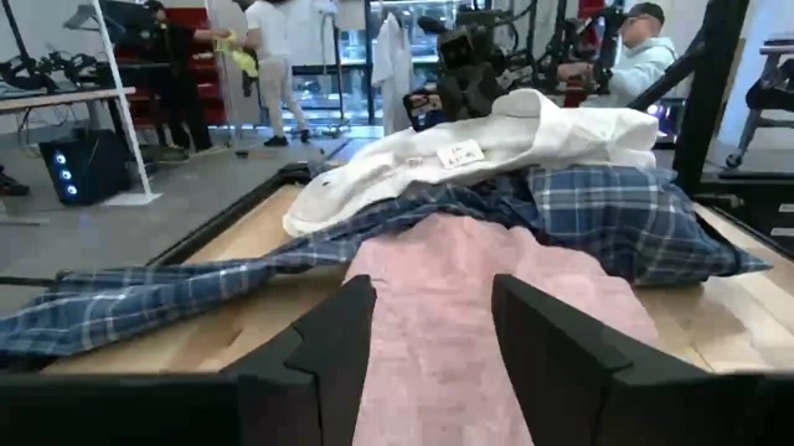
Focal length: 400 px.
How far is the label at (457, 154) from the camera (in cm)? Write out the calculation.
Real size ≈ 5.2 cm
Opposite edges: (441, 159), (479, 148)
Size in pixels = sqrt((479 - 441)^2 + (159 - 148)^2) = 40 px
Depth = focal length * real size / size in pixels = 400 * 5.2 / 40 = 52.0 cm
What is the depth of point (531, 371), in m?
0.083
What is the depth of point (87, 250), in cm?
222.4
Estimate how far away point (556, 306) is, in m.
0.085
